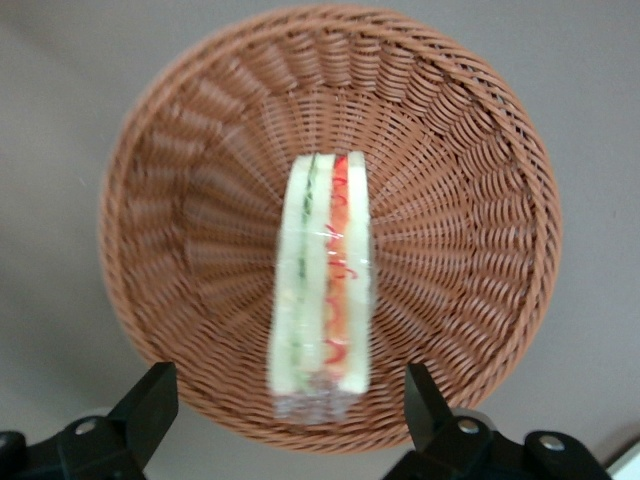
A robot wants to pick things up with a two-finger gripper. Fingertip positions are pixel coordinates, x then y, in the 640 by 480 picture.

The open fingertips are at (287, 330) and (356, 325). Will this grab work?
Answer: No

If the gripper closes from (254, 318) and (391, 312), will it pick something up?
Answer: Yes

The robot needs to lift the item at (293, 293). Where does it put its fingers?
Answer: [[260, 266], [388, 263]]

